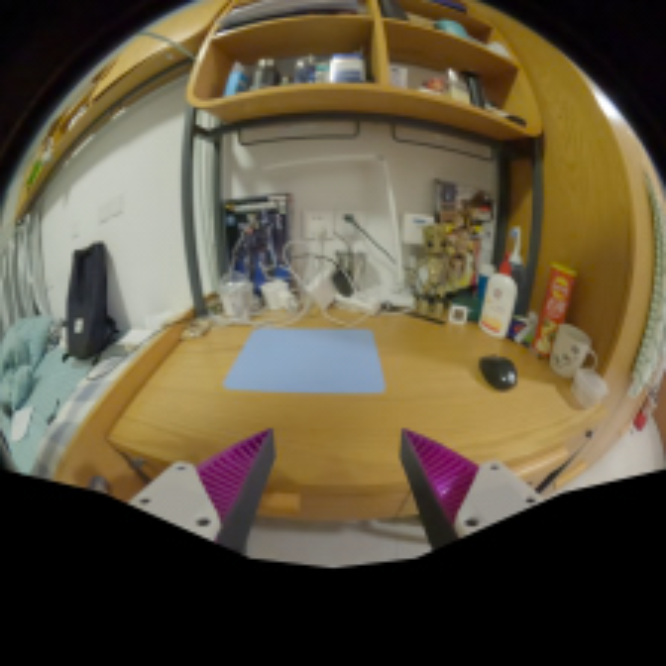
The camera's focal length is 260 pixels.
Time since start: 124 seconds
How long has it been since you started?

124 seconds

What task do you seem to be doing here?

Possibly tidying a desk

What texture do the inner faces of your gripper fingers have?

They are covered in purple ridges.

the small black mouse near (498, 373) vs pixel (165, 429), which is further away

The small black mouse near (498, 373).

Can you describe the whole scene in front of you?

I'm facing a wooden desk with a blue mat, a black mouse, a white bottle with a red top and a tangle of white cables at the back. Shelves holding small items sit above the desk. To the left, a dark bag leans against a white wall.

what is distance of the wooden desk near (328, 441) to the camera

31.1 cm.

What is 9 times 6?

54

